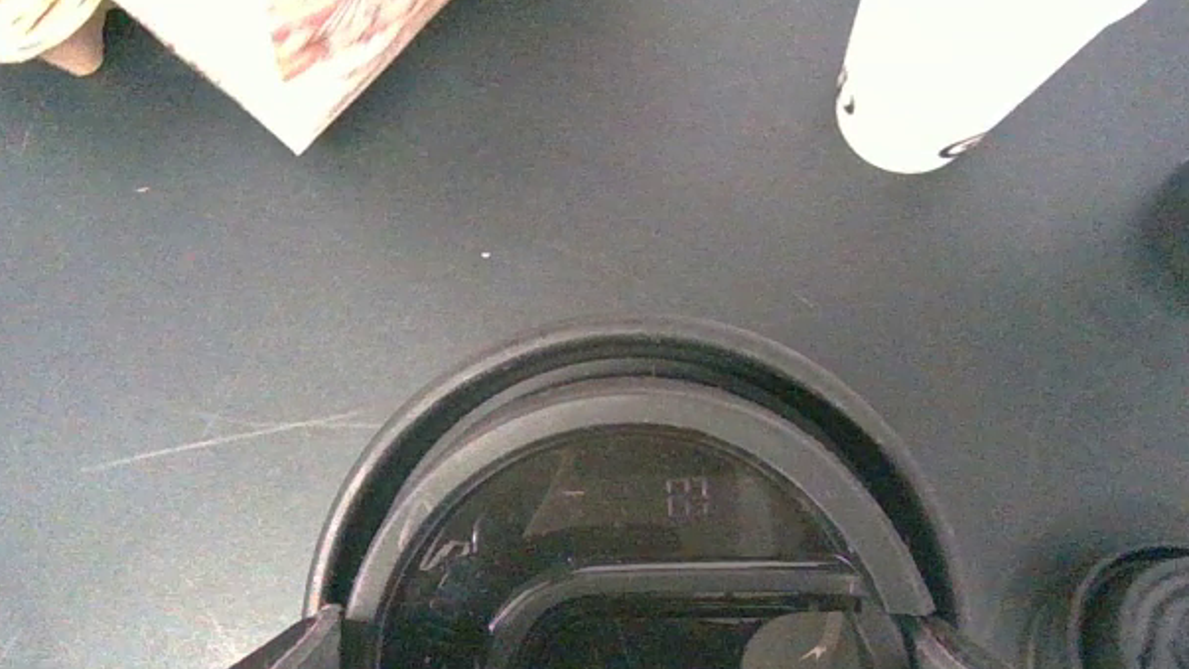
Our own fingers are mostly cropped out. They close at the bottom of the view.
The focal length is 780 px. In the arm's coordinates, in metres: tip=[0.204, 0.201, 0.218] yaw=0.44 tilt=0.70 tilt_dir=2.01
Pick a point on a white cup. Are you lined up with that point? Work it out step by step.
White cup: at (980, 2)
Going straight down, the gripper lands at: (619, 657)
Gap right in the picture ≈ 0.108 m
Gap up in the picture ≈ 0.175 m
Picture right, in the arm's axes = (cos(yaw), sin(yaw)) = (cos(0.44), sin(0.44)) = (0.905, 0.426)
Picture up, in the arm's axes = (-sin(yaw), cos(yaw)) = (-0.426, 0.905)
Move = gap right × picture right + gap up × picture up = 0.108 × (0.905, 0.426) + 0.175 × (-0.426, 0.905) = (0.023, 0.204) m
Target = tip + move = (0.204, 0.201) + (0.023, 0.204) = (0.227, 0.405) m
Length of the move = √(0.023² + 0.204²) = 0.205 m
Lined up (within 0.02 m)? 0.205 ≥ 0.02, so no
